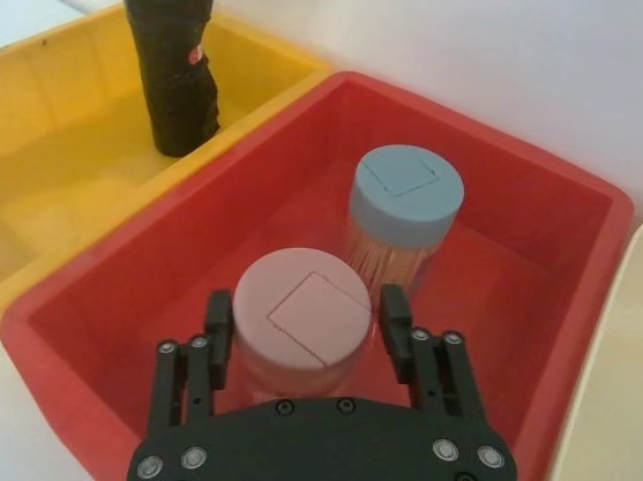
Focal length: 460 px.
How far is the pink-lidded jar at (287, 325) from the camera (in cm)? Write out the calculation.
Physical span ≈ 4.9 cm
Opposite edges: (236, 330), (370, 317)
Apparent span = √((370 − 236)² + (330 − 317)²) = 135 px
Depth = focal length × physical span / apparent span = 460 × 4.9 / 135 = 16.7 cm
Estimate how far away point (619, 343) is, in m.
0.248
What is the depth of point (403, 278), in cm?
22.7
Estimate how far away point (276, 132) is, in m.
0.250
